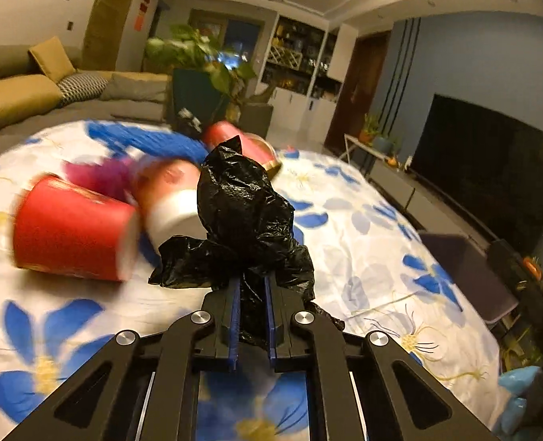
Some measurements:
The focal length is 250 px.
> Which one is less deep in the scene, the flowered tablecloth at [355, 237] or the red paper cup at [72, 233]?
red paper cup
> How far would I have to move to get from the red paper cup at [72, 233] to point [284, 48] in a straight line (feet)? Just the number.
16.9
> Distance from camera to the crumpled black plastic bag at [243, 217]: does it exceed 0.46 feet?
No
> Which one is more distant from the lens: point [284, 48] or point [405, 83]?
point [284, 48]
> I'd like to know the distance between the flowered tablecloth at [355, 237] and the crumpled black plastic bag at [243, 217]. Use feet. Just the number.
0.6
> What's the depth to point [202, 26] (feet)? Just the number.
11.5
